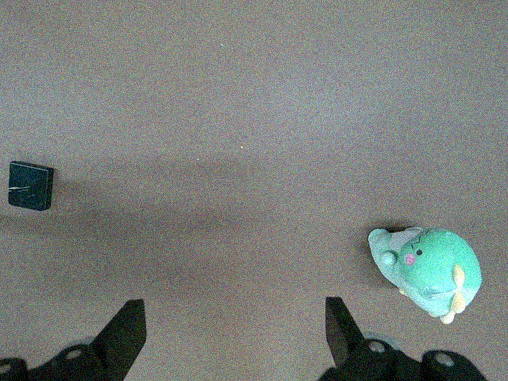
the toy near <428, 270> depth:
0.417 metres
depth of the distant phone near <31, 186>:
0.566 metres
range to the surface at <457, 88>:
0.526 metres
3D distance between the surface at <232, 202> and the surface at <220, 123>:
0.145 metres
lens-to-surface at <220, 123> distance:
0.551 metres
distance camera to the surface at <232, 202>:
0.577 metres
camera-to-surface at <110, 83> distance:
0.543 metres
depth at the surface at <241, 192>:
0.573 metres
